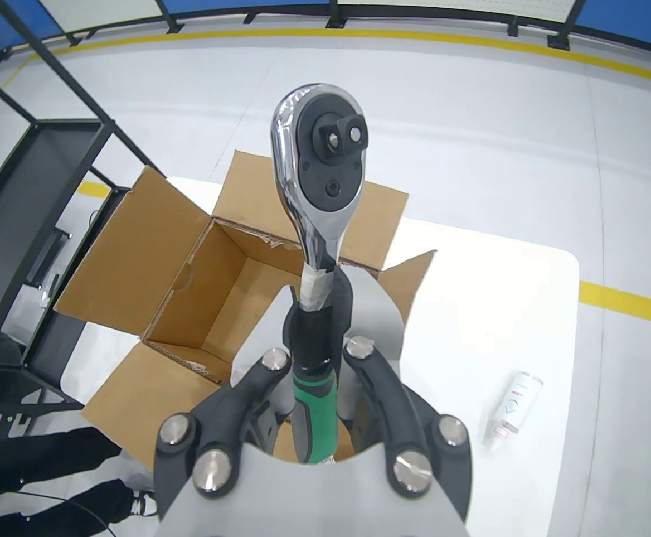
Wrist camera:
the table at x=506, y=304 or the small white bottle at x=512, y=406 nearer to camera
the small white bottle
If you measured from the camera, would the wrench at x=317, y=164 or the spot at pixel x=235, y=79 be closer?
the wrench at x=317, y=164
What's the depth of the spot at pixel x=90, y=202 in this frame?
157.4 centimetres
